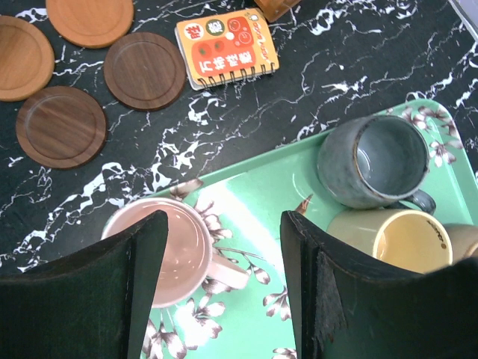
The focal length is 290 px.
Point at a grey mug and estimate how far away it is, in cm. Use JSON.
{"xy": [374, 158], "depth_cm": 34.4}
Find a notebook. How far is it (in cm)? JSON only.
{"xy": [226, 48], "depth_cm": 33.6}
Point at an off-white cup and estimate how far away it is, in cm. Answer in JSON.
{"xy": [405, 238], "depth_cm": 31.3}
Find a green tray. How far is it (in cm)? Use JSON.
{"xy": [241, 200], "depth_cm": 33.6}
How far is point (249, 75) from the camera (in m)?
0.341
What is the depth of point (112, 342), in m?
0.080
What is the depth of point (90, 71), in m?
0.322
